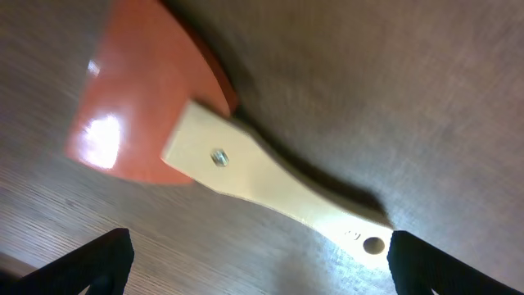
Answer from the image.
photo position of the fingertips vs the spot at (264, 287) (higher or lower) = higher
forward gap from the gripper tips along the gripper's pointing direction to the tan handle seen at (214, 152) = 1.6 in
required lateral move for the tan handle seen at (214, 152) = left
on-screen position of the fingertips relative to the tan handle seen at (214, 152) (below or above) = below
